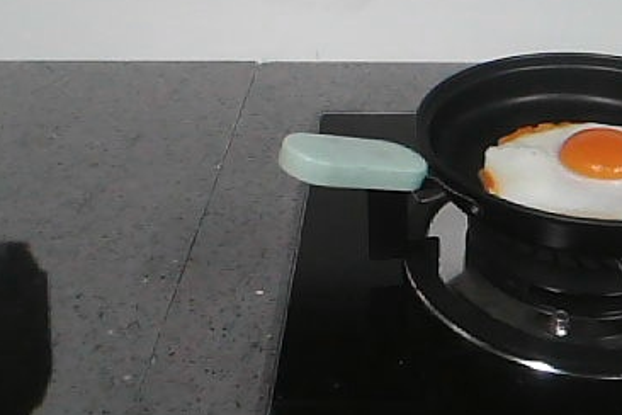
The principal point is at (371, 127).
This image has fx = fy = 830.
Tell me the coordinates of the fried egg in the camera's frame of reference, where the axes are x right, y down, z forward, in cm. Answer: (9.4, 2.0, 39.4)
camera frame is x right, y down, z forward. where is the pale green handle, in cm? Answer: (-1.7, 1.3, 32.3)
